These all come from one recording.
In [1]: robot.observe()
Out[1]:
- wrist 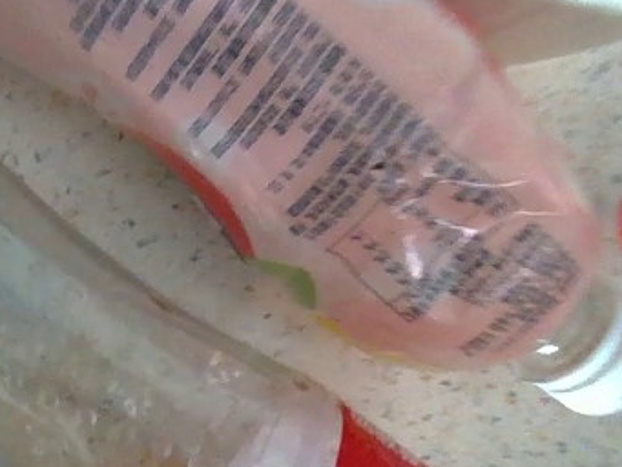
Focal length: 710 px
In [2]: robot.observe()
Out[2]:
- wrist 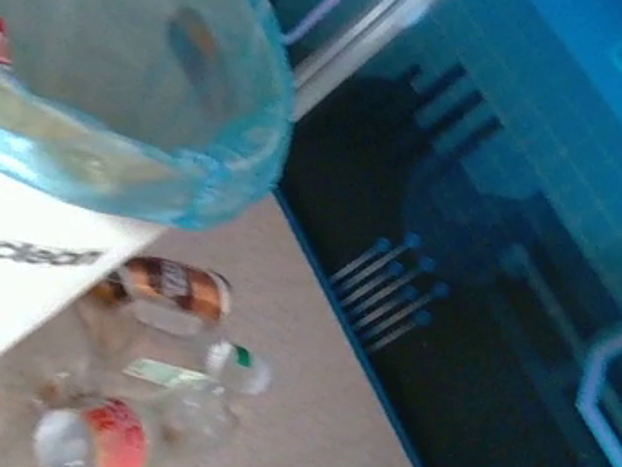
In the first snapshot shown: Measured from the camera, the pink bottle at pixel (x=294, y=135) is 124 mm away.
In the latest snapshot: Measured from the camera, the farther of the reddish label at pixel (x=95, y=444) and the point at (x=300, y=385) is the point at (x=300, y=385).
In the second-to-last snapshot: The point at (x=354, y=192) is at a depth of 127 mm.
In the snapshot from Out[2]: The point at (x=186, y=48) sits 416 mm from the camera.
